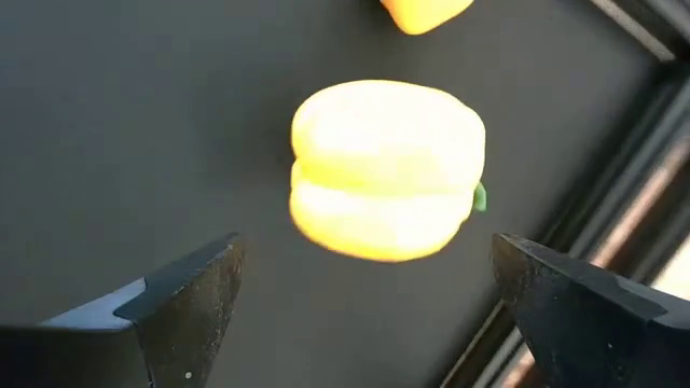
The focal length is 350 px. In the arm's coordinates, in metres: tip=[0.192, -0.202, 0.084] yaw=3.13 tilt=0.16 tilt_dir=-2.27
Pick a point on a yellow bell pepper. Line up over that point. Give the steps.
Yellow bell pepper: pixel (389, 135)
Spot straight below the gripper: (370, 238)
Error right in the image ≈ 0.006 m
Error up in the image ≈ 0.035 m
Image right, in the arm's axes = (cos(yaw), sin(yaw)) = (cos(3.13), sin(3.13)) = (-1.000, 0.012)
Image up, in the arm's axes = (-sin(yaw), cos(yaw)) = (-0.012, -1.000)
Move = error right × image right + error up × image up = 0.006 × (-1.000, 0.012) + 0.035 × (-0.012, -1.000) = (-0.006, -0.035) m
New position = tip + move = (0.192, -0.202) + (-0.006, -0.035) = (0.186, -0.237) m
Distance to move = √((-0.006)² + (-0.035)²) = 0.036 m
Already lined up (within 0.02 m)? 0.036 ≥ 0.02, so no
